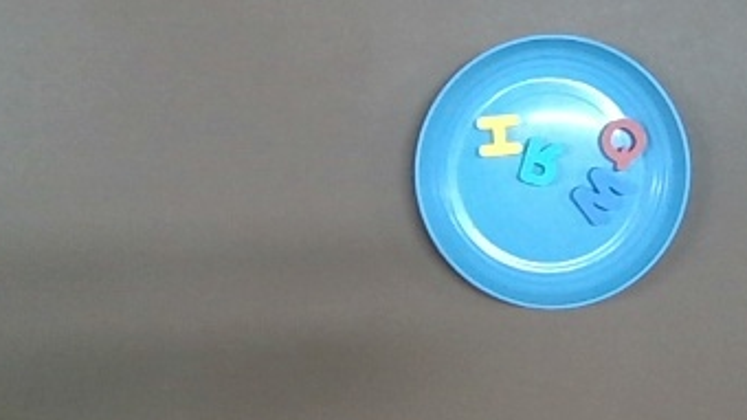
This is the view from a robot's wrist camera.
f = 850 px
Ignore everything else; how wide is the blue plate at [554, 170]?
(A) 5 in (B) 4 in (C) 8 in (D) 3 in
(C) 8 in
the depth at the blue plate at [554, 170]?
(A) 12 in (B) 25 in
(B) 25 in
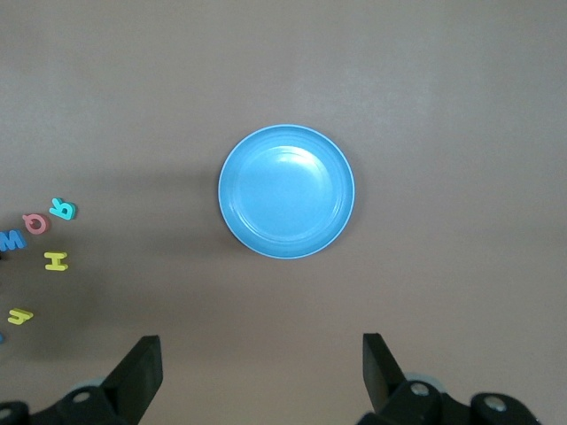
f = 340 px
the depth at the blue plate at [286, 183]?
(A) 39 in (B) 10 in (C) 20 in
(C) 20 in
